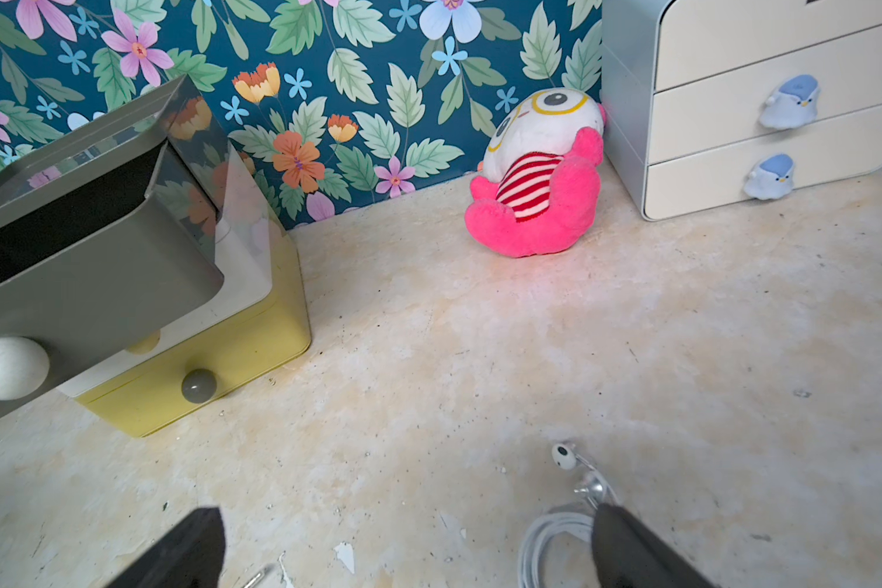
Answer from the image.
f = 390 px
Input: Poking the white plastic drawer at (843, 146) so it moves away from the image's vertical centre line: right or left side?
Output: Left
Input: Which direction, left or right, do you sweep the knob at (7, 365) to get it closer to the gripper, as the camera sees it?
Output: Right
